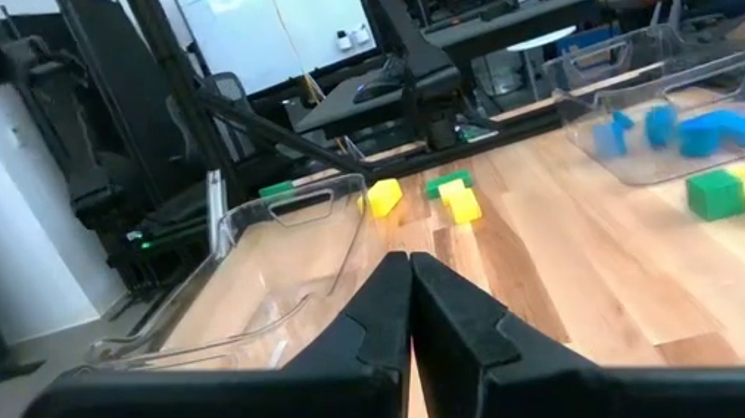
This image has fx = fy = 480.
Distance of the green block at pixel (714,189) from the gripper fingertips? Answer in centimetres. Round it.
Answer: 39
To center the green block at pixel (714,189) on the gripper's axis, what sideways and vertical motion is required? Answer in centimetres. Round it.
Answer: right 27 / down 8
